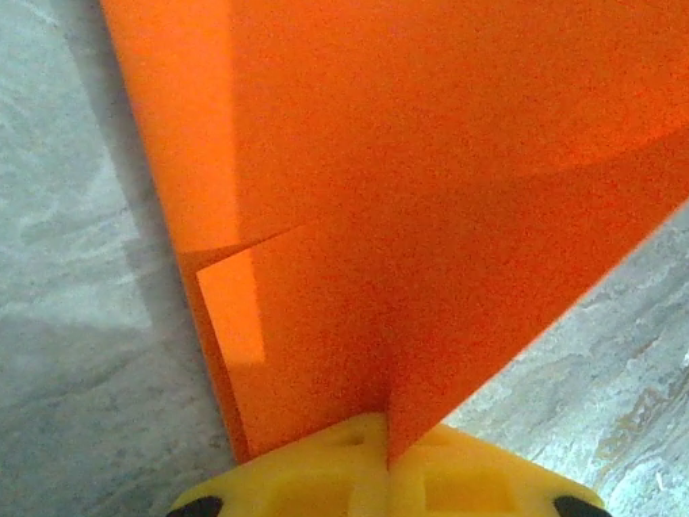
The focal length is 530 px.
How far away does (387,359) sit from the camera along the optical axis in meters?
0.09

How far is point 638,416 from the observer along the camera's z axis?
13.8 centimetres

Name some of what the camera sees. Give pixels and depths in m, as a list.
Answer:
- paper (452, 136): 0.090 m

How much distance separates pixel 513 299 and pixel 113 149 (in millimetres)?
61

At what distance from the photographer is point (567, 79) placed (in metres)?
0.10

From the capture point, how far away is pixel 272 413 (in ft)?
0.27

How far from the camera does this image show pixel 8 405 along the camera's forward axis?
0.07 m

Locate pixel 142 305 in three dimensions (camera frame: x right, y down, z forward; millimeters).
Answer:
(-27, 6, 73)

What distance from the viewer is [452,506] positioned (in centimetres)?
7.2

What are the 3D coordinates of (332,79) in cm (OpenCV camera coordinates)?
(-0.2, -2.7, 8.0)

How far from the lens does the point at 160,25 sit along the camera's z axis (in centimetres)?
6.6

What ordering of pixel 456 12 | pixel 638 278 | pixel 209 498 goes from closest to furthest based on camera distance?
pixel 209 498
pixel 456 12
pixel 638 278

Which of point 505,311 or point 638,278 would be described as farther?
point 638,278

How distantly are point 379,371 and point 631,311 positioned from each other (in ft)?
0.26

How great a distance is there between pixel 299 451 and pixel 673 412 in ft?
0.41

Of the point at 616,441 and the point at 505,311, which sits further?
the point at 616,441

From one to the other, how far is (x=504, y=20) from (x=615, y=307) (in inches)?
2.96

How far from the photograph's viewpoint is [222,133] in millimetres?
73
